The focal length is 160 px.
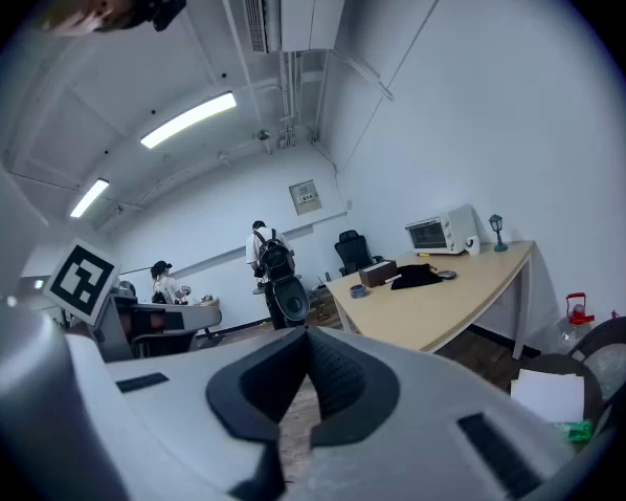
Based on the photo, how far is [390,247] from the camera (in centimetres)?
190.6

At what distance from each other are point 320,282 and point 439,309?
2.39 meters

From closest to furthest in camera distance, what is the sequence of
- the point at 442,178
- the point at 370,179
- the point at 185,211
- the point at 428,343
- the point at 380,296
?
the point at 428,343, the point at 380,296, the point at 442,178, the point at 370,179, the point at 185,211

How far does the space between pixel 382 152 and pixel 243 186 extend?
2368mm

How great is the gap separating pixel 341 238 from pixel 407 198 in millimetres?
1369

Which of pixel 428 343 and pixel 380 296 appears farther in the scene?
pixel 380 296

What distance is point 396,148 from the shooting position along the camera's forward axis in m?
1.19

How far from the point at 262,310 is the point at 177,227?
7.833 ft

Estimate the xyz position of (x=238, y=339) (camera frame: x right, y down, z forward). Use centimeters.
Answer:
(-127.4, 153.3, 233.7)

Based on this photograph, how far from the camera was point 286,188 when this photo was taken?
2.69 metres

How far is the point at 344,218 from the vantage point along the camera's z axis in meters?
2.76

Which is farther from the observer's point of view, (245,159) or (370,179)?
(245,159)

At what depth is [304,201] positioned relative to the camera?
2731 mm

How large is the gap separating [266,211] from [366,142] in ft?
6.29

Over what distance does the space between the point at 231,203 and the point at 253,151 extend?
1.10 metres

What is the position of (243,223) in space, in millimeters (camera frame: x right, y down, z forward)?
(-1246, -480, 2644)

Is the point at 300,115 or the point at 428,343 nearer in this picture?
the point at 428,343

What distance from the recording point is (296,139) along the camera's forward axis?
102.67 inches

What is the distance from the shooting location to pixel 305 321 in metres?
2.34

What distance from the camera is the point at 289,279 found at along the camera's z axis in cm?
155.7

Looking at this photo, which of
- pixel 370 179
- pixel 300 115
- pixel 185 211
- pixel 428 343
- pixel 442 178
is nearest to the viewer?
pixel 428 343

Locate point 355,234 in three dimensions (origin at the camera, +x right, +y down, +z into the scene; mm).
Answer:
(706, -270, 2570)

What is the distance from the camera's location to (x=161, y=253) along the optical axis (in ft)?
8.21
